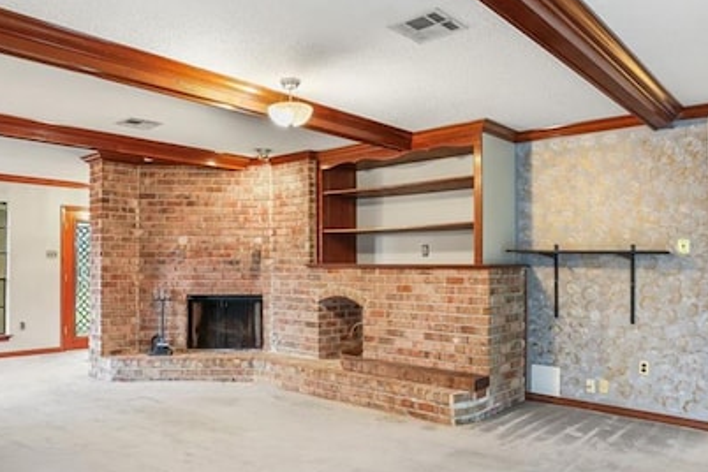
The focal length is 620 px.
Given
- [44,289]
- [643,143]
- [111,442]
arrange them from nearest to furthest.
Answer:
1. [111,442]
2. [643,143]
3. [44,289]

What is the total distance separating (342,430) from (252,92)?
240cm

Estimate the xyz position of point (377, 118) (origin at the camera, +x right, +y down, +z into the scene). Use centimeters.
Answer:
(18, -92, 499)

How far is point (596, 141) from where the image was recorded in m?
5.16

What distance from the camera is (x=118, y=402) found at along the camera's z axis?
522cm

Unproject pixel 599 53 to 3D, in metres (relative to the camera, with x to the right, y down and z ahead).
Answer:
(1.20, -0.89, 3.14)

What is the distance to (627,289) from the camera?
4955 mm

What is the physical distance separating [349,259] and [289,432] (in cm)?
257

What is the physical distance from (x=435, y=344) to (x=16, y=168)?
5.43 m

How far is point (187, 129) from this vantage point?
5.33m

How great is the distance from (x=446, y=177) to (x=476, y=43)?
2.60 metres

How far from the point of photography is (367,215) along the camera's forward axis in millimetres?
6586

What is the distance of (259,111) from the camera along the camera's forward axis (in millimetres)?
4082

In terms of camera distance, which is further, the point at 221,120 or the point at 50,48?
the point at 221,120

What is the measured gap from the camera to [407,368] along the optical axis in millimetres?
5153

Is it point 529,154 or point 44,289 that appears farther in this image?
point 44,289

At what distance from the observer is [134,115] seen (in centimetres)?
481

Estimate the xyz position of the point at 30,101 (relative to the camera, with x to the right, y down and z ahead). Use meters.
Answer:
(-2.29, -0.95, 4.35)

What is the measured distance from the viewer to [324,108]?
4.56m

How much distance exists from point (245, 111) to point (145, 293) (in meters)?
3.33

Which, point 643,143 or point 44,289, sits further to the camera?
point 44,289

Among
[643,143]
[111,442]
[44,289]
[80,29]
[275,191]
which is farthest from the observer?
[44,289]

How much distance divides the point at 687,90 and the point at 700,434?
2366 millimetres
